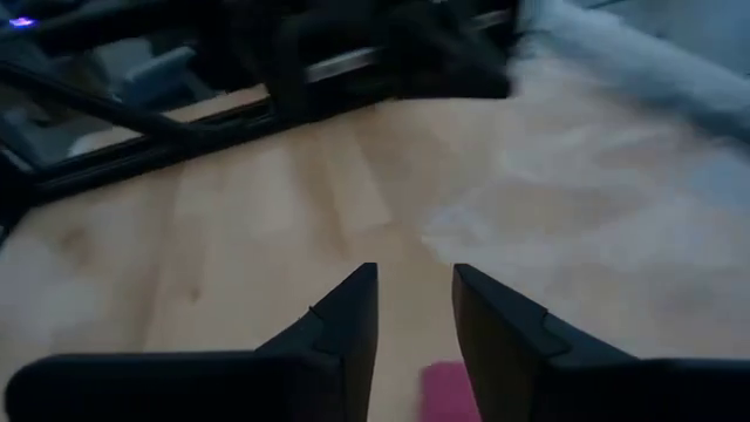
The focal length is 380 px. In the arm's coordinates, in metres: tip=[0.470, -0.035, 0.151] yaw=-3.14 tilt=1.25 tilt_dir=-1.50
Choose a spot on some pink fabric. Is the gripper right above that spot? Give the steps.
Pink fabric: pixel (443, 403)
Spot straight below the gripper: below the image
Offset right in the image ≈ 0.000 m
Offset up in the image ≈ 0.021 m
Image right, in the arm's axes = (cos(yaw), sin(yaw)) = (cos(-3.14), sin(-3.14)) = (-1.000, -0.002)
Image up, in the arm's axes = (-sin(yaw), cos(yaw)) = (0.002, -1.000)
Move = offset right × image right + offset up × image up = 0.000 × (-1.000, -0.002) + 0.021 × (0.002, -1.000) = (0.000, -0.021) m
Goal = tip + move = (0.470, -0.035) + (0.000, -0.021) = (0.470, -0.056) m
Distance to move = √(0.000² + (-0.021)²) = 0.021 m
Lined up (within 0.02 m)? 0.021 ≥ 0.02, so no
